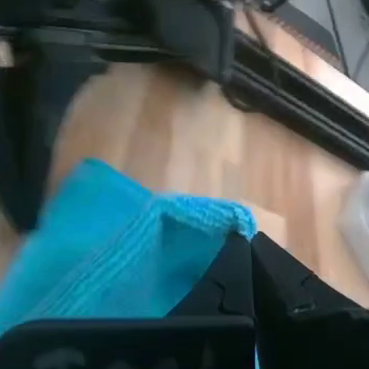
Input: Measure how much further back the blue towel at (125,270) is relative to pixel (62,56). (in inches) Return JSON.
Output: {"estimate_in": 1.6}
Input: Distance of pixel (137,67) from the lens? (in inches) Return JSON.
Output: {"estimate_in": 10.4}
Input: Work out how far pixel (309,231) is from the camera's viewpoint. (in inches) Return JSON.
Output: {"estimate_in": 10.7}
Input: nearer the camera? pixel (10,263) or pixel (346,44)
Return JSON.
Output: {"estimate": "pixel (10,263)"}
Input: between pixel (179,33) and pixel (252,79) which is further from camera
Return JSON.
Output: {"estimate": "pixel (252,79)"}
